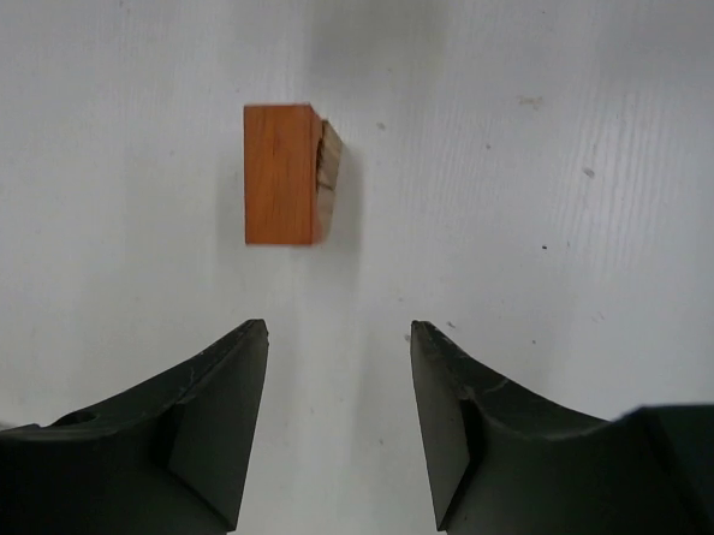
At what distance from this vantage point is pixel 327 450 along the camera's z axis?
0.30 m

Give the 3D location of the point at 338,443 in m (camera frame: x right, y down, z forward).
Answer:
(-0.012, 0.114, 0.301)

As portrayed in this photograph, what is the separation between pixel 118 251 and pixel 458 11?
0.26 metres

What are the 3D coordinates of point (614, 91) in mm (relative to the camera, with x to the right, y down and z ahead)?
(147, -100, 270)

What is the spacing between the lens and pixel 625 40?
0.877ft

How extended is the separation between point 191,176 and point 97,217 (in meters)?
0.07

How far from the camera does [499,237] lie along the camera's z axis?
282mm

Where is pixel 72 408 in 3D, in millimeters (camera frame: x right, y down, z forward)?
(-196, 97, 317)

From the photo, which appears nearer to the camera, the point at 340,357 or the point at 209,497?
the point at 209,497

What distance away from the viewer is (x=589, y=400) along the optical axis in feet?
0.94

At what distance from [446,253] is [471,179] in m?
0.05

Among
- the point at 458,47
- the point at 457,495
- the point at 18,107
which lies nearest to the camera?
the point at 457,495

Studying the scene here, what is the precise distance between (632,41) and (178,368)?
0.30 m

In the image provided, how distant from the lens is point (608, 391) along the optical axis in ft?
0.93

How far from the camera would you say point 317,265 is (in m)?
0.29

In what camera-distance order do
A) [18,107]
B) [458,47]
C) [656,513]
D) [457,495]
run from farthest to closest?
[18,107], [458,47], [457,495], [656,513]

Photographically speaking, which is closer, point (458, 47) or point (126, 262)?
point (458, 47)

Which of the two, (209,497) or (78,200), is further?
(78,200)

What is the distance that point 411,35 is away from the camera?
277 millimetres

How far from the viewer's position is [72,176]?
0.30 m

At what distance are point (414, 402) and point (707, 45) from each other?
26.4cm

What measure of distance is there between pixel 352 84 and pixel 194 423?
0.24 metres

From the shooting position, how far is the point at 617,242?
27.6 cm
